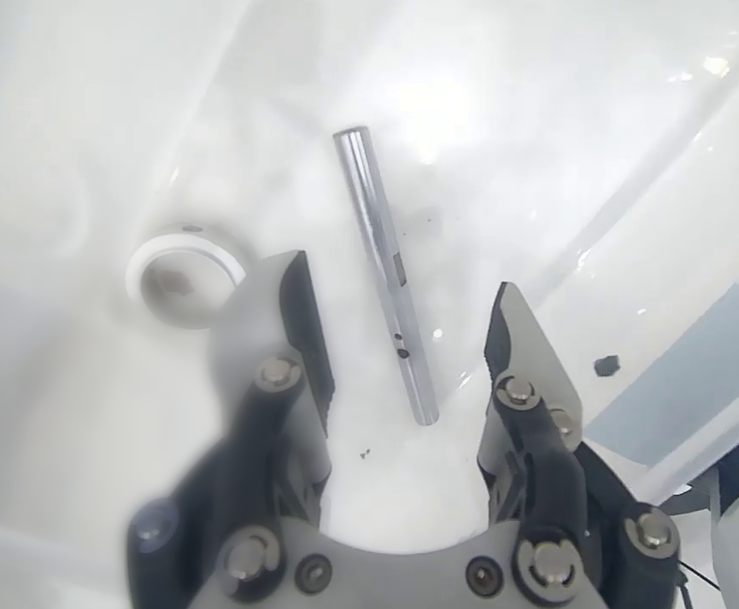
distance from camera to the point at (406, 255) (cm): 18.3
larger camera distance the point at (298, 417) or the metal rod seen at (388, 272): metal rod seen at (388, 272)
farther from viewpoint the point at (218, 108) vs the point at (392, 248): point at (392, 248)
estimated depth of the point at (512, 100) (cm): 15.2
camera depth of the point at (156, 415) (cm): 22.5
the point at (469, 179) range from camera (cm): 16.7
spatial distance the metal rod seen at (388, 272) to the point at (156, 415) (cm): 15.1
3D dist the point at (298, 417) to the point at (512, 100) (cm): 14.0
